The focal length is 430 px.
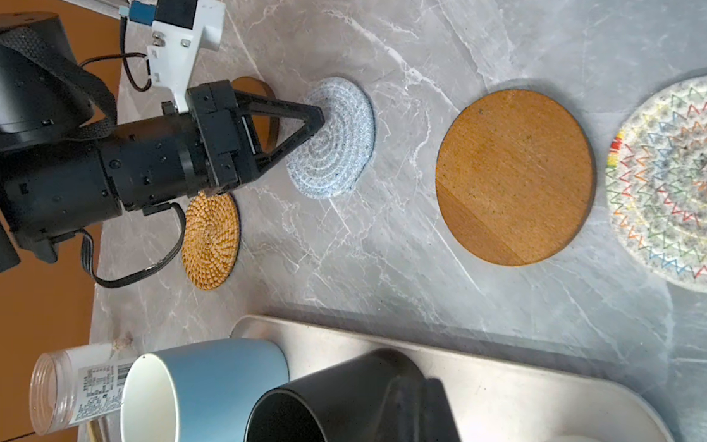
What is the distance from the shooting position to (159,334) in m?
0.579

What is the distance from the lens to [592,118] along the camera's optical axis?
0.239 m

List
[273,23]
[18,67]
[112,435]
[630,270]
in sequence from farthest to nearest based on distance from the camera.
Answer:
[112,435] → [273,23] → [18,67] → [630,270]

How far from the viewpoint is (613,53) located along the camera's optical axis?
22.9cm

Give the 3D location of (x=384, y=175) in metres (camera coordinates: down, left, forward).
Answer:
(-0.036, -0.026, 0.348)

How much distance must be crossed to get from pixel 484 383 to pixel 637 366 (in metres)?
0.095

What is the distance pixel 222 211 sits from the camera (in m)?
0.493

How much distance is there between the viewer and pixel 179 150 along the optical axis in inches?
12.24

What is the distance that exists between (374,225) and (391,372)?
10.5 cm

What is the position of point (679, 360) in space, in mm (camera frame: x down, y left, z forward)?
(70, -173, 212)

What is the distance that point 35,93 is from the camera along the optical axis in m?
0.259

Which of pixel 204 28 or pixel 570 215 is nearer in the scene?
pixel 570 215

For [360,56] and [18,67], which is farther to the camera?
[360,56]

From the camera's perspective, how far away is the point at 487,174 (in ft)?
0.902

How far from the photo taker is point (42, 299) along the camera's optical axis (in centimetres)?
71.1

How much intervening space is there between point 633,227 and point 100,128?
0.330 m

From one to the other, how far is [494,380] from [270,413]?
0.464 feet

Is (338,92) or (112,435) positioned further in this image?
(112,435)

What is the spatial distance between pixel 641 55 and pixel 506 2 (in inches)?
3.99

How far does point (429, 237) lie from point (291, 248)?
0.154 meters

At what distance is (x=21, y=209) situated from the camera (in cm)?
28.3

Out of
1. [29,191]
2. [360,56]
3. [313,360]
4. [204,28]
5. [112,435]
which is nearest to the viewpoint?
[29,191]

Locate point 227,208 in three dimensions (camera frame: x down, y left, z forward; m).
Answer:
(-0.017, 0.130, 0.487)
